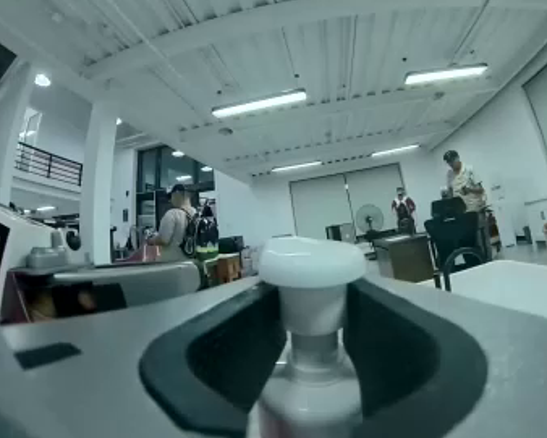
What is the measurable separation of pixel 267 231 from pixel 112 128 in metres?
4.971

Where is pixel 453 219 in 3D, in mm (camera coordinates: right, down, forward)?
(1661, 78, 1939)

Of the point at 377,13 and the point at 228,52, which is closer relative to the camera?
the point at 377,13

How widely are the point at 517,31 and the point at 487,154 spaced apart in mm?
2639

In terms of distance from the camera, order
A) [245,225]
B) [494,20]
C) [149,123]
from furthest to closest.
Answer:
[245,225]
[149,123]
[494,20]

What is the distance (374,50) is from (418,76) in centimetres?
61.8

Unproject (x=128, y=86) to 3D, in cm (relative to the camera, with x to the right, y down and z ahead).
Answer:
(-185.3, -151.3, 255.0)

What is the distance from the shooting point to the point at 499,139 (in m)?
3.189

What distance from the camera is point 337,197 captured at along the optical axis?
6268 millimetres

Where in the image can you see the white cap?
(313,261)

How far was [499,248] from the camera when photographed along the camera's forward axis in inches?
136.14

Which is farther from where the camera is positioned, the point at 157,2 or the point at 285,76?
the point at 285,76

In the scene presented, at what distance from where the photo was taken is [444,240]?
2079 mm

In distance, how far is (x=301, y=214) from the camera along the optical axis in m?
6.594

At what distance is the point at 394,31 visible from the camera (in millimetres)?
1870

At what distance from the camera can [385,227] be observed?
233.94 inches

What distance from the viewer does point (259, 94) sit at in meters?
3.115

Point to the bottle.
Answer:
(308, 395)

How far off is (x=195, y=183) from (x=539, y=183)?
862.5 cm
